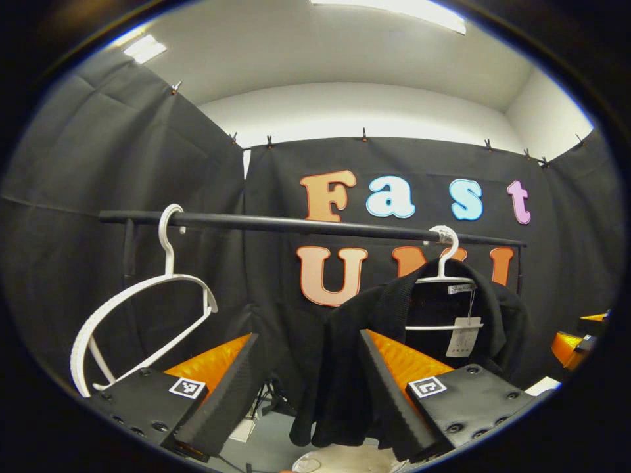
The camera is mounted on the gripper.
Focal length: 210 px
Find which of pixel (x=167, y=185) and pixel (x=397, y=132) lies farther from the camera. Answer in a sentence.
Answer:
Pixel (x=397, y=132) lies farther out.
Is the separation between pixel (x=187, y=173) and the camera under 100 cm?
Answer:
Yes
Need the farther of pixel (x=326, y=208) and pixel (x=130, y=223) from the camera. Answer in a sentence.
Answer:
It's pixel (x=326, y=208).
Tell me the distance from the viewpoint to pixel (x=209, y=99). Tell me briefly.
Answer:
Close to 191.5 cm.
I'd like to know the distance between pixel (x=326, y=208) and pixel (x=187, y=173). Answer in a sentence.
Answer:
I get 63.4 cm.
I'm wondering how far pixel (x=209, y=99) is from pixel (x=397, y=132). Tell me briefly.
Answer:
Just about 244.6 cm.
